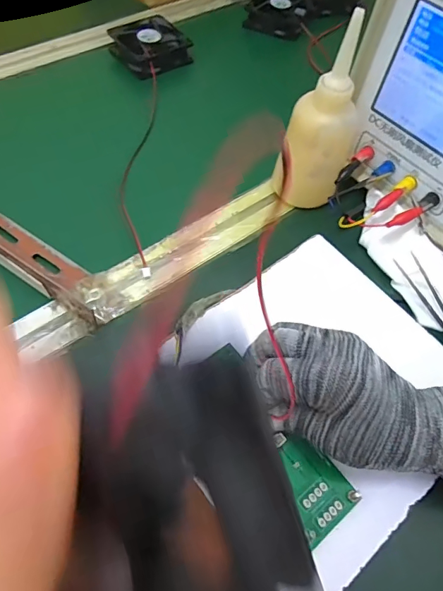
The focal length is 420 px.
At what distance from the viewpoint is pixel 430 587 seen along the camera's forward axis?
28.2 cm

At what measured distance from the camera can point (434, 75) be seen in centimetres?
32.4

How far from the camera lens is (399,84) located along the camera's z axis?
348mm

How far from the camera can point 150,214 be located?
2.197 ft

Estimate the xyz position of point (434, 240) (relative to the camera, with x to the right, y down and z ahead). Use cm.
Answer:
(19.6, -5.0, 38.8)

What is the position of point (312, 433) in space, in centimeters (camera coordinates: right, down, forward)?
(5.5, 8.4, 25.7)

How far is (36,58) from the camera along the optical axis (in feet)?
1.700

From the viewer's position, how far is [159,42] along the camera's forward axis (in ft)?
1.696

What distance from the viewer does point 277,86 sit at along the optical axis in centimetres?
62.5

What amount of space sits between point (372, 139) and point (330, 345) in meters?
0.242

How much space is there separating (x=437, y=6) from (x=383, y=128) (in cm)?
9.9

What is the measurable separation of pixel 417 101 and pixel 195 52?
38.1 cm

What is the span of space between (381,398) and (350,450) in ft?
0.118

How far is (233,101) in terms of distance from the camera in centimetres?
64.3

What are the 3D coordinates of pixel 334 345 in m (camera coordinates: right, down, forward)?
(0.067, 0.029, 0.249)

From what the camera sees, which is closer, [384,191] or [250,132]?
[384,191]

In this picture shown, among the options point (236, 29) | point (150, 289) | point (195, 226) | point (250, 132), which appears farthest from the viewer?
point (250, 132)

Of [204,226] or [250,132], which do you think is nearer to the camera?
[204,226]

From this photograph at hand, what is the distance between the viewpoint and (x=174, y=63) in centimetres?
53.4

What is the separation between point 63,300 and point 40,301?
0.021m

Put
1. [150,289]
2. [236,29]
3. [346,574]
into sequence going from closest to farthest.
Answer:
[346,574] → [150,289] → [236,29]

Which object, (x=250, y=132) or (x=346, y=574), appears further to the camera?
(x=250, y=132)

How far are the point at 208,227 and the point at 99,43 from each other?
12.26 inches
